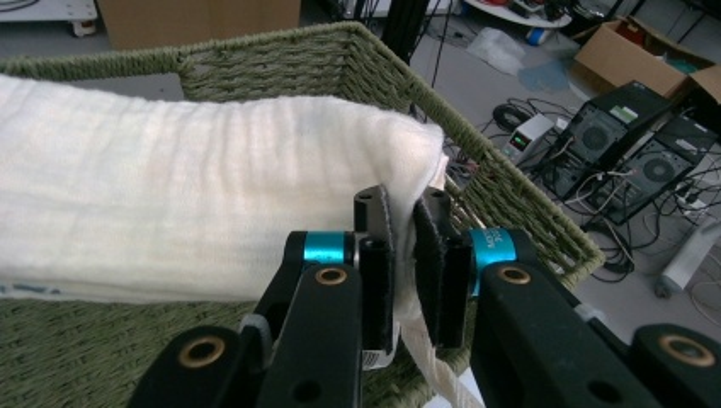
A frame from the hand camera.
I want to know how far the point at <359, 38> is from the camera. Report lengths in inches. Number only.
12.1
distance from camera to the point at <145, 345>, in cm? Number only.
22.6
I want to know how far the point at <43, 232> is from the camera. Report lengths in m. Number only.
0.109
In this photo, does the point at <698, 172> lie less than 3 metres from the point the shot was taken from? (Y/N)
Y
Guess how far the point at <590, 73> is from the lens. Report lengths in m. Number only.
2.116
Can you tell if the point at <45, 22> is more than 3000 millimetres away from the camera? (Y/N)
N
